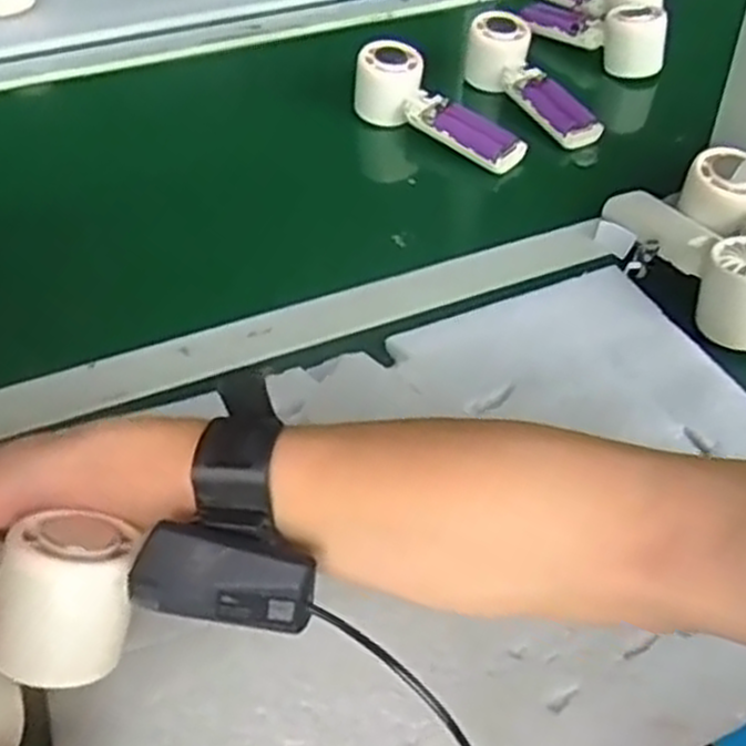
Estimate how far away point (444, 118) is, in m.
0.745
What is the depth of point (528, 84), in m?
0.778
